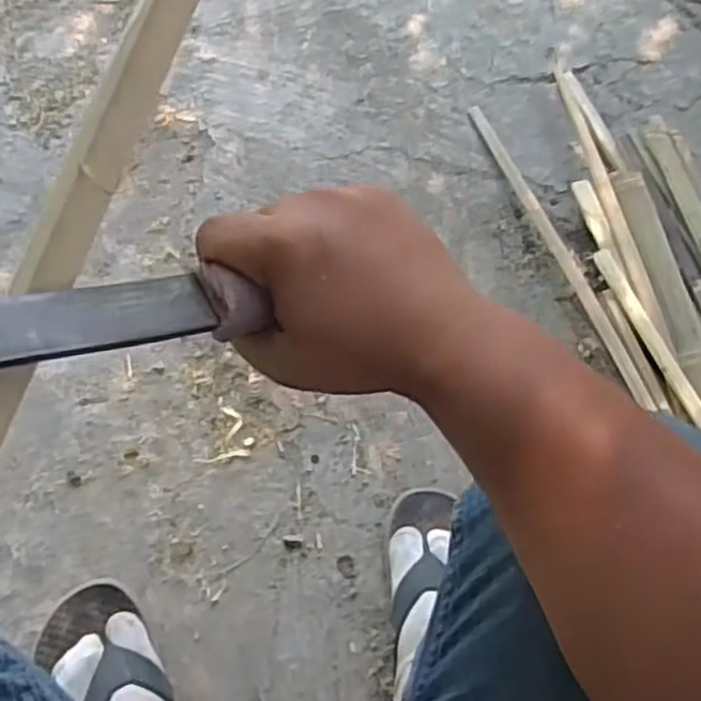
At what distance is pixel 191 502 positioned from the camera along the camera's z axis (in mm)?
824

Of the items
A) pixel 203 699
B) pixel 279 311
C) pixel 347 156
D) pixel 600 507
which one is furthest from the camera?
pixel 347 156

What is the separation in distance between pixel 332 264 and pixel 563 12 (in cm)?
108.5

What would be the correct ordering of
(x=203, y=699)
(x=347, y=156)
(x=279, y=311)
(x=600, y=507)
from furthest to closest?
1. (x=347, y=156)
2. (x=203, y=699)
3. (x=279, y=311)
4. (x=600, y=507)

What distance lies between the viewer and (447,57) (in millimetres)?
1155

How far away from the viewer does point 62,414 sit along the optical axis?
2.849 feet

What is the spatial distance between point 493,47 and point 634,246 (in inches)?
16.68

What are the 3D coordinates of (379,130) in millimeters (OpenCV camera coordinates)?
(43, -313, 1076)

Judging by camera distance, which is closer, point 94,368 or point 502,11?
point 94,368

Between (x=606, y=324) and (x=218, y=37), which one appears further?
(x=218, y=37)

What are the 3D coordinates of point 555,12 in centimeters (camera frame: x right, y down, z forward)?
(33.5, -54.9, 121.4)

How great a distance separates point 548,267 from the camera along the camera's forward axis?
97.8 cm

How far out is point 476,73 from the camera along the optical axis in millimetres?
1143

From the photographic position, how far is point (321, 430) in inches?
34.31

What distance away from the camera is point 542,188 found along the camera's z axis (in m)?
1.036

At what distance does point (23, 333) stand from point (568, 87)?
0.981 meters

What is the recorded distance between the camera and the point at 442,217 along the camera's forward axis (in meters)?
1.007

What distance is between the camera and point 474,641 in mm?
406

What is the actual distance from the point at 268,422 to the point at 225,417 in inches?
1.89

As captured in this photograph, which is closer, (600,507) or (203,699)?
(600,507)

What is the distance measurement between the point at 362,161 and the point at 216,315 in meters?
0.761

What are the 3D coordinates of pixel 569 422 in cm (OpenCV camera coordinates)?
(8.9, 2.8, 31.1)

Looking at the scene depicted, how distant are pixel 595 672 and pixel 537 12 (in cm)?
114.5
